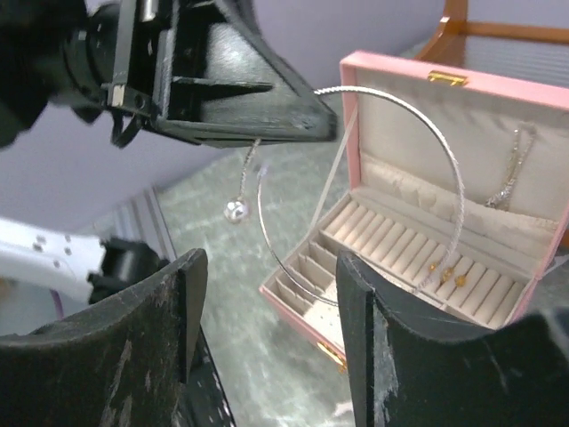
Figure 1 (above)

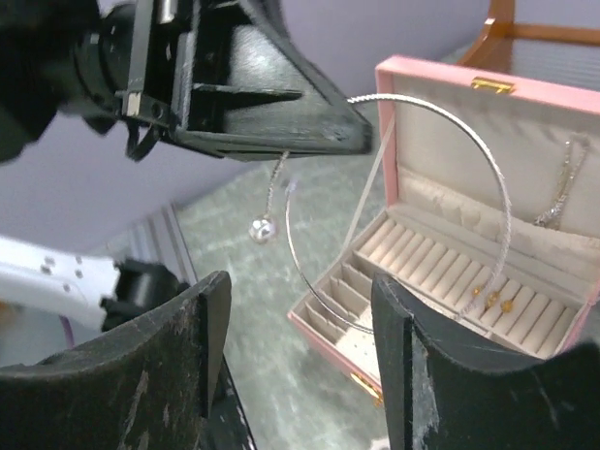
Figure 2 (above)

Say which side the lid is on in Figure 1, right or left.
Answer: Right.
